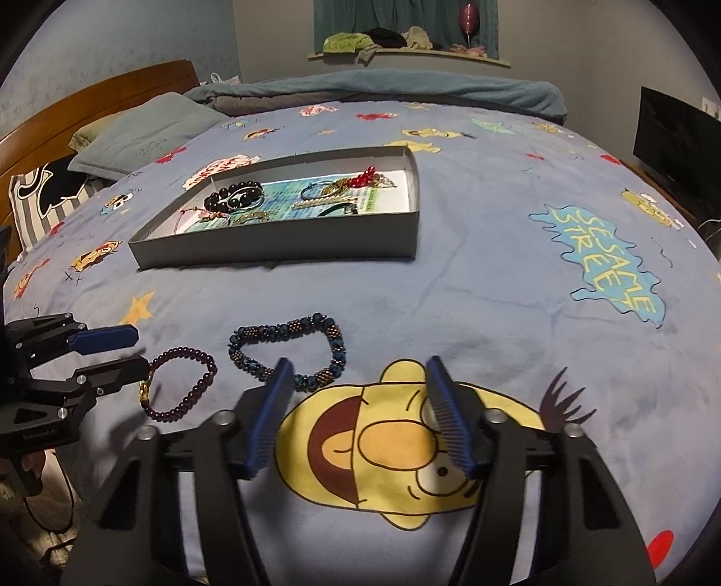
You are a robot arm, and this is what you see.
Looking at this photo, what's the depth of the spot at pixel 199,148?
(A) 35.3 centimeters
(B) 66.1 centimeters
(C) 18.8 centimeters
B
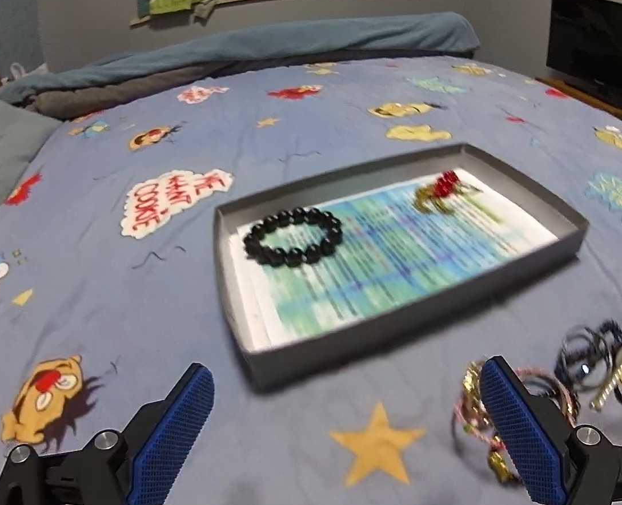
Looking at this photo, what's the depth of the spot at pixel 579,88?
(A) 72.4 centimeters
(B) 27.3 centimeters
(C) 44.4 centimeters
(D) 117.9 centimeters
D
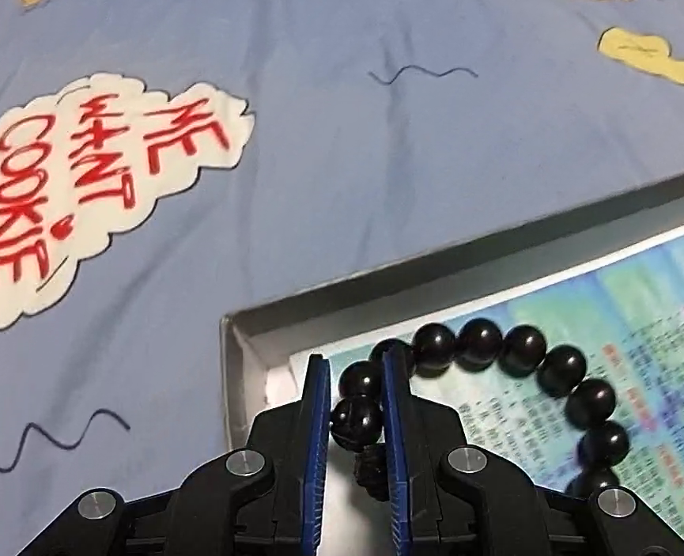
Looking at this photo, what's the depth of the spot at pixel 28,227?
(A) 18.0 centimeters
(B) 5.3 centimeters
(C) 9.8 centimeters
A
